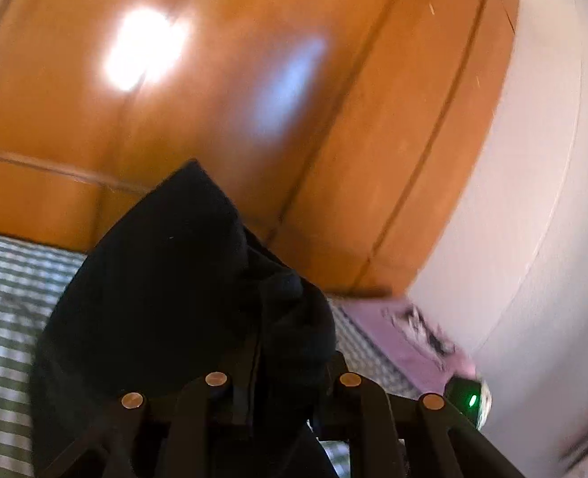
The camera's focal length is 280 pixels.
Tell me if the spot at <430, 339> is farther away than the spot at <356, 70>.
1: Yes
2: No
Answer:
1: Yes
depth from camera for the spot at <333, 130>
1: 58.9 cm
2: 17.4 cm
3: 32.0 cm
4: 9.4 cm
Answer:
1: 58.9 cm
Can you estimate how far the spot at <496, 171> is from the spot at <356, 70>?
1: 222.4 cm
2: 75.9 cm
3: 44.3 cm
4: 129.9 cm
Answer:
2: 75.9 cm
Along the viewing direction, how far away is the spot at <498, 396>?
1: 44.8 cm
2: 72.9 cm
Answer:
2: 72.9 cm
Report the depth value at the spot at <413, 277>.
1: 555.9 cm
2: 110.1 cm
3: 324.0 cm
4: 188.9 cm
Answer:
2: 110.1 cm
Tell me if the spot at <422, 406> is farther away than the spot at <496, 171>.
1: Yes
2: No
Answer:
2: No
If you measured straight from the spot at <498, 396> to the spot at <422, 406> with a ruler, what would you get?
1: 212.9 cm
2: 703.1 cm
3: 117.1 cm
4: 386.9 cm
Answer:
3: 117.1 cm
